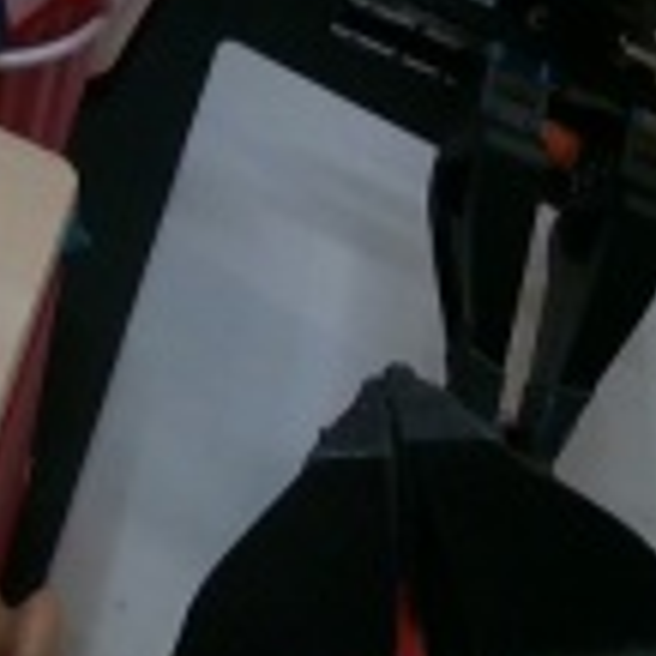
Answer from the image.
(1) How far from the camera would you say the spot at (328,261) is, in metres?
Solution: Roughly 0.395 m.
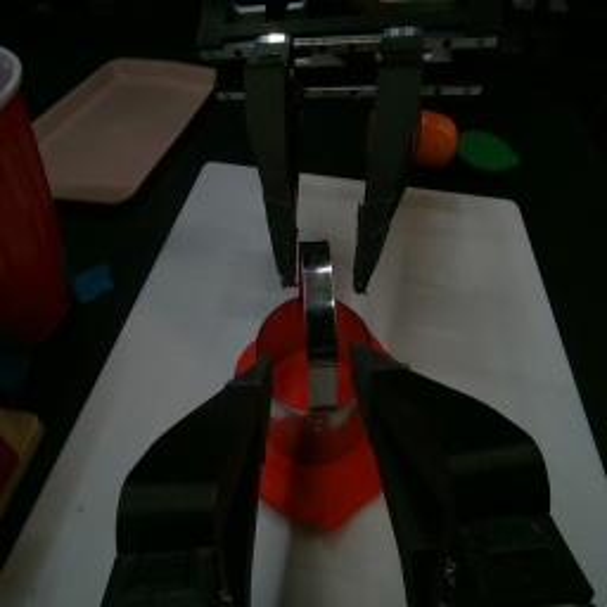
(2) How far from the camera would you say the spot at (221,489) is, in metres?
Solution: Roughly 0.073 m.
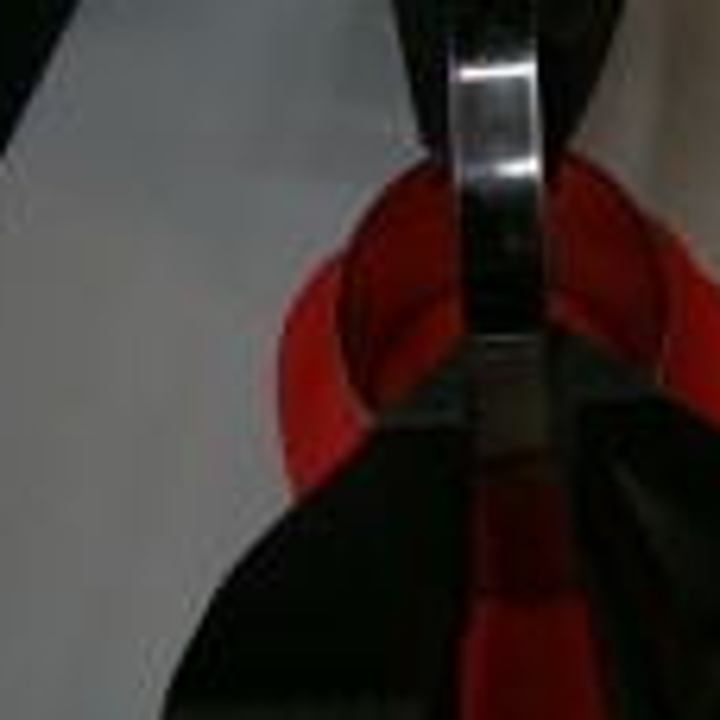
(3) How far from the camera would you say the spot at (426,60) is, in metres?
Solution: Roughly 0.155 m.
